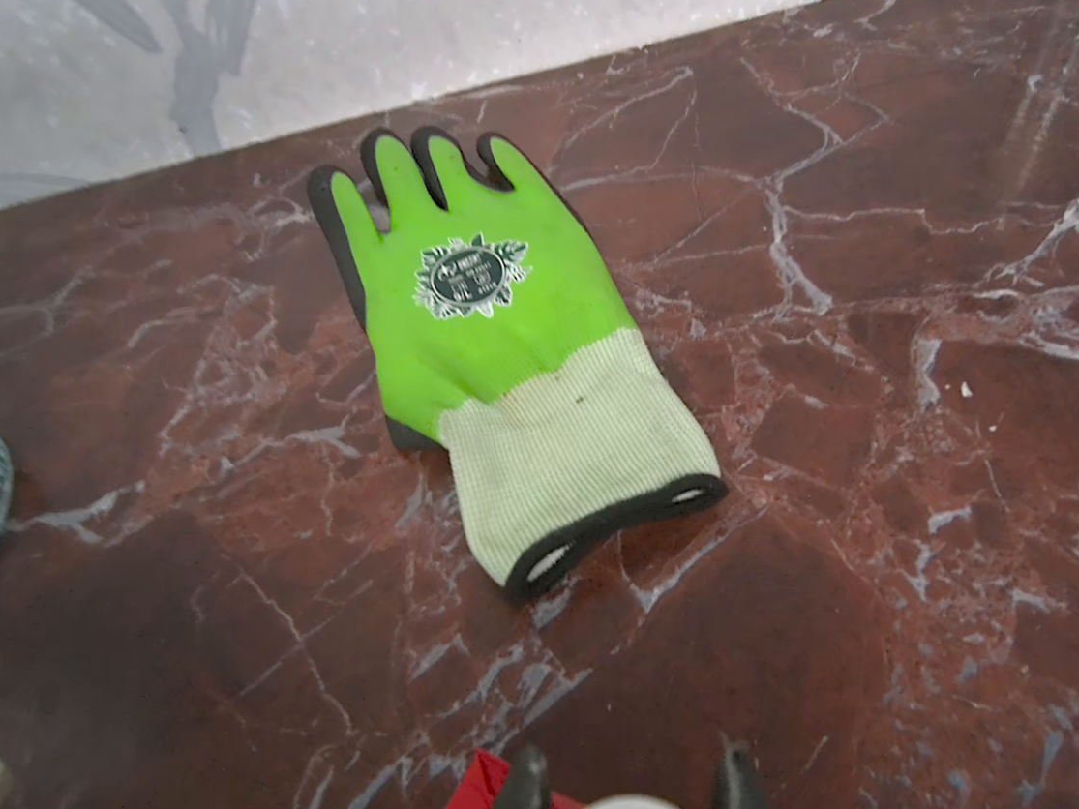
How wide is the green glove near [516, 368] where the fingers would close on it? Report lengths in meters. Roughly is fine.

0.09

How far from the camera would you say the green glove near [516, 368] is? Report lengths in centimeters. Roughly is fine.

24

